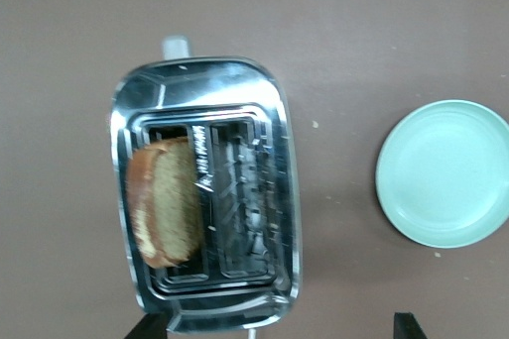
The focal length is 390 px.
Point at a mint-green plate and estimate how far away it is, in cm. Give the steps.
Pixel: (451, 167)
Opposite edges: (450, 100), (450, 247)
Apparent size = 247 - 100 = 147 px
True size: about 19.9 cm
Depth = focal length * true size / apparent size = 390 * 19.9 / 147 = 52.8 cm
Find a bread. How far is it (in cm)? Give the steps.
Pixel: (162, 196)
Opposite edges: (156, 142), (170, 266)
Apparent size = sqrt((170 - 156)^2 + (266 - 142)^2) = 125 px
True size: about 10.3 cm
Depth = focal length * true size / apparent size = 390 * 10.3 / 125 = 32.1 cm
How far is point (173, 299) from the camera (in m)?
0.345
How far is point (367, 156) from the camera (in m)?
0.522
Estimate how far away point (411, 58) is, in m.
0.509
